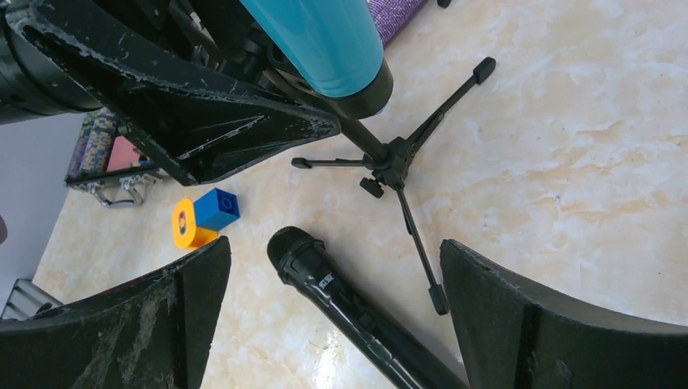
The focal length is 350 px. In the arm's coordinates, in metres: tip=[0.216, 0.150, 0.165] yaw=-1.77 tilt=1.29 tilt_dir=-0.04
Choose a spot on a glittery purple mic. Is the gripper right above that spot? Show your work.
Glittery purple mic: pixel (388, 15)
Where the gripper would land: (437, 287)
Offset right in the picture ≈ -0.011 m
Offset up in the picture ≈ 0.256 m
Picture right, in the arm's axes = (cos(yaw), sin(yaw)) = (cos(-1.77), sin(-1.77)) = (-0.198, -0.980)
Picture up, in the arm's axes = (-sin(yaw), cos(yaw)) = (0.980, -0.198)
Move = offset right * picture right + offset up * picture up = -0.011 * (-0.198, -0.980) + 0.256 * (0.980, -0.198) = (0.253, -0.040) m
Goal = tip + move = (0.216, 0.150) + (0.253, -0.040) = (0.469, 0.110) m
Distance to move = sqrt(0.253^2 + (-0.040)^2) = 0.256 m
Lined up (within 0.02 m)? 0.256 >= 0.02, so no
